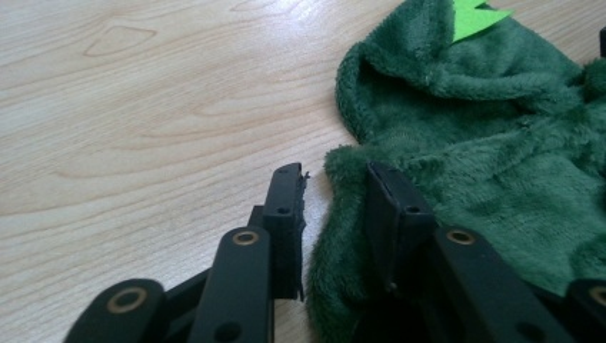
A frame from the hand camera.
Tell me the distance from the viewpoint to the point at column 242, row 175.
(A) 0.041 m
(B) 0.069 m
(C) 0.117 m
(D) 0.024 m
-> C
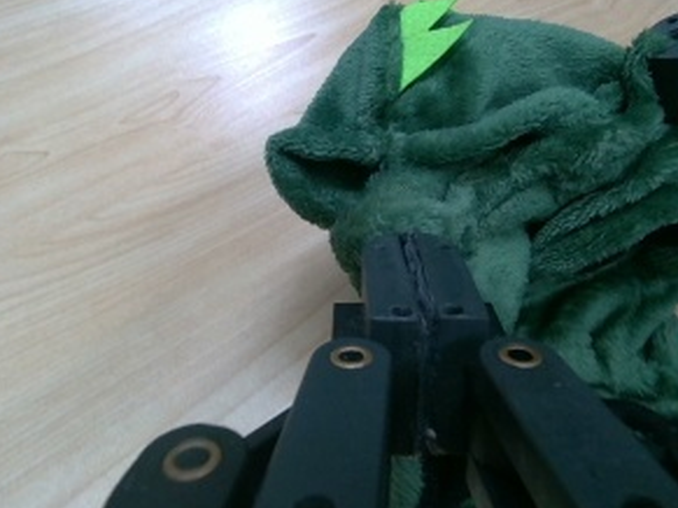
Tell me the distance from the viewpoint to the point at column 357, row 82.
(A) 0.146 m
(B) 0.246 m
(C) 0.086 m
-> A
